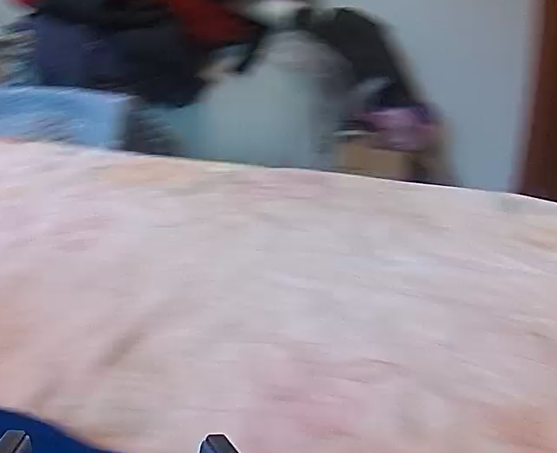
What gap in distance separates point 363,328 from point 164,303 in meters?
0.12

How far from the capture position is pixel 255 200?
56.4 centimetres

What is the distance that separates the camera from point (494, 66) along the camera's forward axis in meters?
2.17

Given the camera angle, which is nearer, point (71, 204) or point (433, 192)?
point (71, 204)

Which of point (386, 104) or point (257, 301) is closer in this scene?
point (257, 301)

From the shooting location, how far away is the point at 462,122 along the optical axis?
7.410ft

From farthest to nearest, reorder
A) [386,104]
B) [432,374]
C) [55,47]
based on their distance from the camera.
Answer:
[386,104]
[55,47]
[432,374]

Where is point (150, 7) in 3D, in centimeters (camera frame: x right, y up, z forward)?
(-32.7, 60.8, 168.5)

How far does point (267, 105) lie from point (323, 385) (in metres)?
1.59

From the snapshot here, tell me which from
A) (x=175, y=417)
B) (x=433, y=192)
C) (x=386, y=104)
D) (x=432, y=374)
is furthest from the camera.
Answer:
(x=386, y=104)

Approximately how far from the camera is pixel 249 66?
1880mm

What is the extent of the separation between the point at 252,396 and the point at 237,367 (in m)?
0.03

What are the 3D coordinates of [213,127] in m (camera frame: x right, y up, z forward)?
(-0.181, 0.286, 1.851)

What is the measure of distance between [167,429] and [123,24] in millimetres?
1567

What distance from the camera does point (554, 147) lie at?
2.17 meters

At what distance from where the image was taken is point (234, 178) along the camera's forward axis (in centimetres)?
61.8

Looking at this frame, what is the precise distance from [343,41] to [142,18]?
2.327 ft

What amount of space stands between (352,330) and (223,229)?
0.16 meters

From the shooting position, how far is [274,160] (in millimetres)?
1871

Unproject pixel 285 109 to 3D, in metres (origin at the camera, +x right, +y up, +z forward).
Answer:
(0.027, 0.338, 1.856)

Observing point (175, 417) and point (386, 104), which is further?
point (386, 104)

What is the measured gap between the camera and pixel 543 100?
2131 millimetres

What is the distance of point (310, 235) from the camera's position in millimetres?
502
